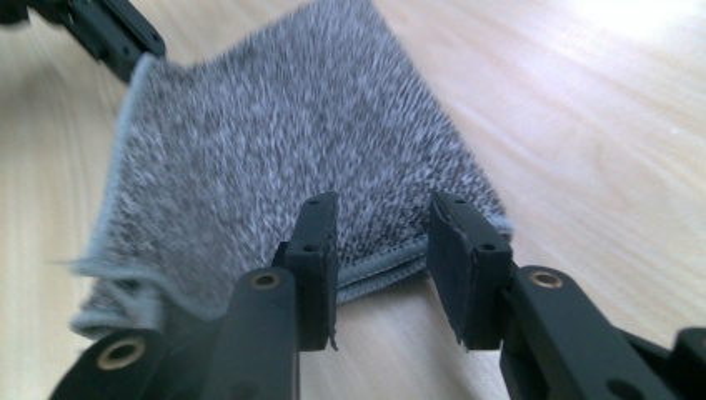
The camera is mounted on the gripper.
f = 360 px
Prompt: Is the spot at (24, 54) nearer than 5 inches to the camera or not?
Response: no

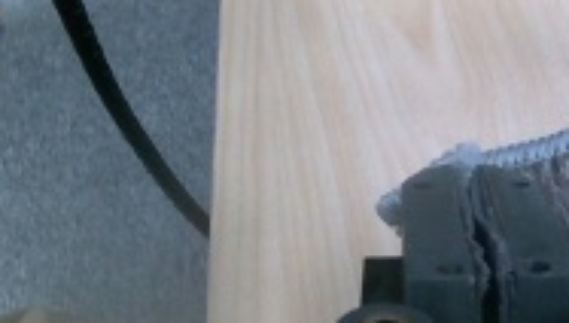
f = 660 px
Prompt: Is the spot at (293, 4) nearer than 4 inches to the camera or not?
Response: no

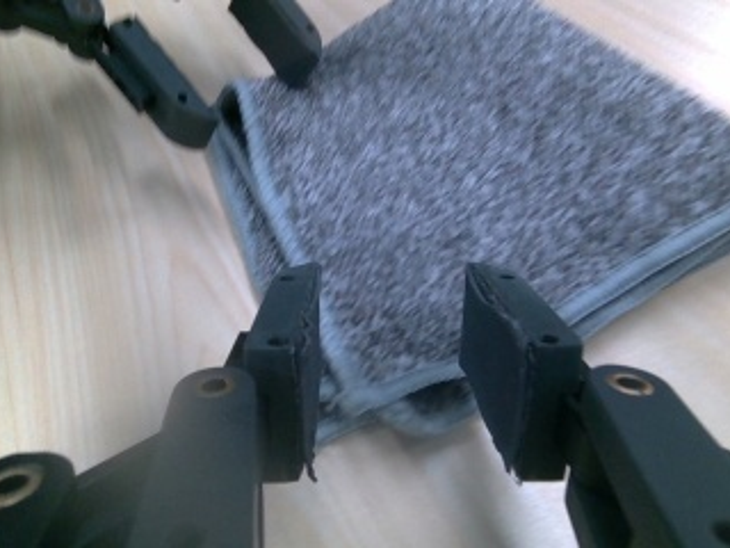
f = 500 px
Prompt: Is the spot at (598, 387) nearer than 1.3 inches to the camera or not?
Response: no

